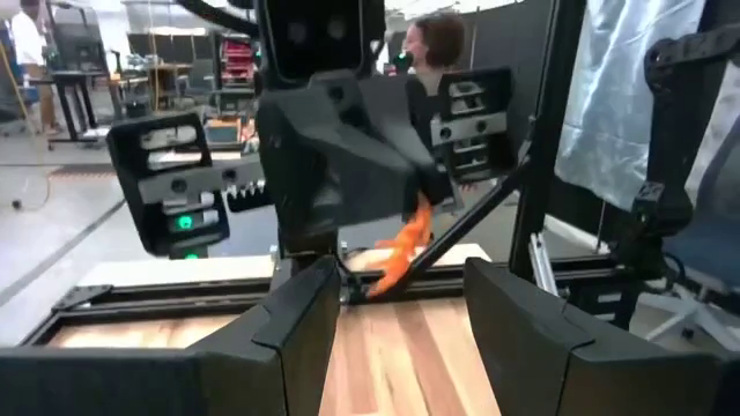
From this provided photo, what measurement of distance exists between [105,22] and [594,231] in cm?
584.3

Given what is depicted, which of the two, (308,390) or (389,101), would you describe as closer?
(308,390)

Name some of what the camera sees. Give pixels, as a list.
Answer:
- small orange trinket [405, 245]

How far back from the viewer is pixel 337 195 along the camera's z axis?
0.146 metres

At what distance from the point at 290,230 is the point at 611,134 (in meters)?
2.606

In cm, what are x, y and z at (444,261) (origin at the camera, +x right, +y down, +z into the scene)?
(14.0, 9.8, 72.7)

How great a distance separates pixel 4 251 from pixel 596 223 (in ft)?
13.245

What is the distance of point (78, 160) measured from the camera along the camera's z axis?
4.438 metres

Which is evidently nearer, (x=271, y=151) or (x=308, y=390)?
(x=308, y=390)

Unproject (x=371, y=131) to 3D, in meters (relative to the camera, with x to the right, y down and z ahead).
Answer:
(0.000, -0.030, 0.143)

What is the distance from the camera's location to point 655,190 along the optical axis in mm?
622

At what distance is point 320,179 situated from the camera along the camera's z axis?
16.0 cm

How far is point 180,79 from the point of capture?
5.046 m

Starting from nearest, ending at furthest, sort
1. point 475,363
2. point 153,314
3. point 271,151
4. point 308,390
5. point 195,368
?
point 195,368 → point 308,390 → point 271,151 → point 475,363 → point 153,314

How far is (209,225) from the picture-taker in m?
0.171

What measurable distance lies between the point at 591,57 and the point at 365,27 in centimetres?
275.5

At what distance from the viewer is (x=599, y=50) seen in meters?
2.312

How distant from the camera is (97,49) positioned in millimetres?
4673
